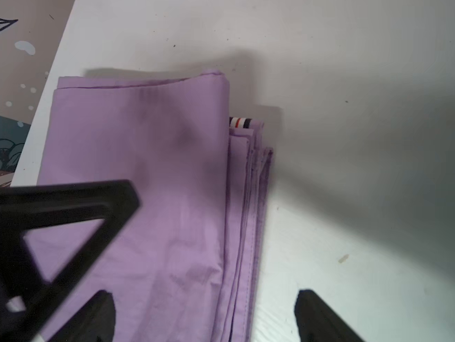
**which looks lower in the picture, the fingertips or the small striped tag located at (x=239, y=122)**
The fingertips are lower in the picture.

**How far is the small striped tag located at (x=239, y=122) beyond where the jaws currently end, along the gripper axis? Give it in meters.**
The small striped tag located at (x=239, y=122): 0.118 meters.

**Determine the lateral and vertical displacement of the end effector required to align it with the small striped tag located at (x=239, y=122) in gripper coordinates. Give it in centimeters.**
It's 2.9 centimeters right and 3.6 centimeters up.

